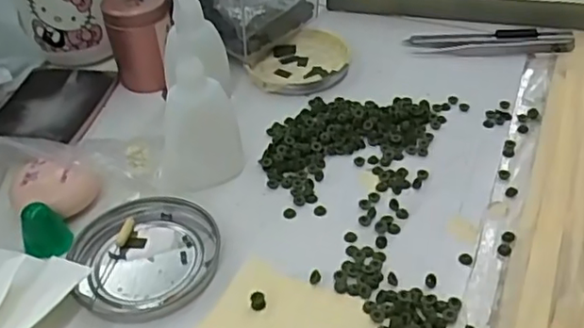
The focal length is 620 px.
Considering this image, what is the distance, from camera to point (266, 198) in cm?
37.4

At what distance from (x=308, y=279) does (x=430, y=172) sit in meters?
0.11

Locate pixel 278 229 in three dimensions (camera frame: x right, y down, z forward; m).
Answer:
(-0.007, 0.037, 0.355)

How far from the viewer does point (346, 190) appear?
0.37 meters

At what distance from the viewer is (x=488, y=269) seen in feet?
1.06

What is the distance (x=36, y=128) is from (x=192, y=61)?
0.15m

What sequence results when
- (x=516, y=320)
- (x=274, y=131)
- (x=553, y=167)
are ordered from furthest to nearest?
1. (x=274, y=131)
2. (x=553, y=167)
3. (x=516, y=320)

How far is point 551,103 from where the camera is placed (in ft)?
1.38

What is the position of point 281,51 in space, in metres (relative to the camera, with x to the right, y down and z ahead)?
(-0.008, -0.091, 0.498)

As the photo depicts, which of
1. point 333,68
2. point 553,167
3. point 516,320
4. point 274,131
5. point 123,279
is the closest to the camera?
point 516,320

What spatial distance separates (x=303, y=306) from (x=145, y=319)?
0.257 feet

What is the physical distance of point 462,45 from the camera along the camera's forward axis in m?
0.48

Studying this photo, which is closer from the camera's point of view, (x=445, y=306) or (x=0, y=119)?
(x=445, y=306)

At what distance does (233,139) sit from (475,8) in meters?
0.26

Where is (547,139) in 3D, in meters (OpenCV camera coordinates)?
(0.164, -0.016, 0.388)

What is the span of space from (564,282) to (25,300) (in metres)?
0.27

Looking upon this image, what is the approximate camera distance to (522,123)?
408mm

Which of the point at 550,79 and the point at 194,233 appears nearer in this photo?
the point at 194,233

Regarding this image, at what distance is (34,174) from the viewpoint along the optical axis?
364 millimetres

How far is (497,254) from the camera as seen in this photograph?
1.087ft

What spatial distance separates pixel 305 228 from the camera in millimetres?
355

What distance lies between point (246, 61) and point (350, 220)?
175mm

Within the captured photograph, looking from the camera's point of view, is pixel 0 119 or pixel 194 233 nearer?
pixel 194 233
